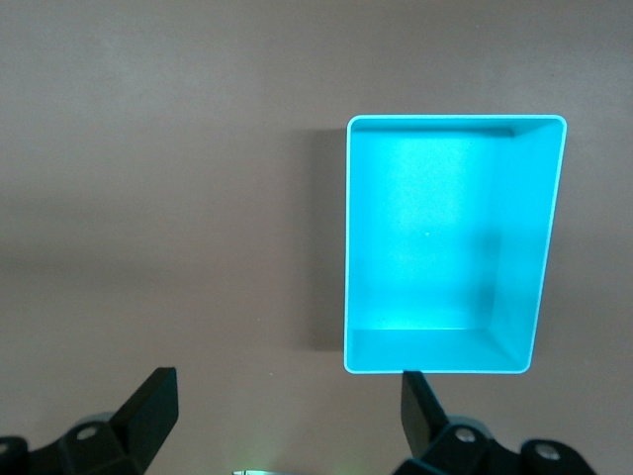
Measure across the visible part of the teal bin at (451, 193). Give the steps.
True span ≈ 25.3 cm
Edge pixels: (347, 242), (548, 245)
Apparent span = √((548 - 347)² + (245 - 242)²) = 201 px
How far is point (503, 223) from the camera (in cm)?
53.0
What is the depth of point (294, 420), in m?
0.635
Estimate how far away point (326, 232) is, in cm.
55.4
